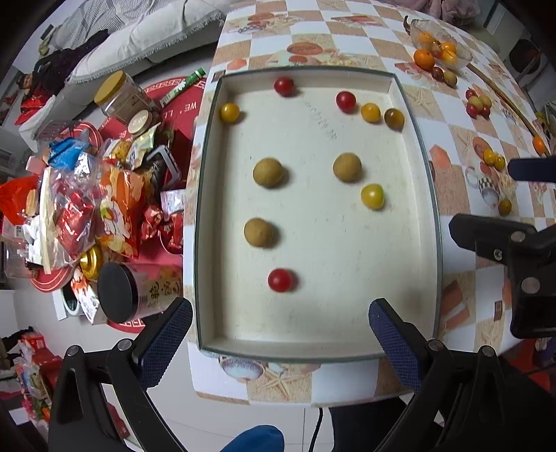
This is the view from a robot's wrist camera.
If I'm looking through this camera, how far away is the black-lidded jar at (116,292)? A rough figure will do.
=> I'd say 24 centimeters.
distance from the black-lidded jar at (116,292) to the shallow white tray at (422,153)? A rough figure will do.
=> They're about 42 centimeters apart.
distance camera the yellow-lidded jar at (121,99)
A rough figure will do.
=> It's roughly 34 centimeters from the lens.
Does the shallow white tray at (422,153) appear deeper in the image than pixel (324,81)?
=> no
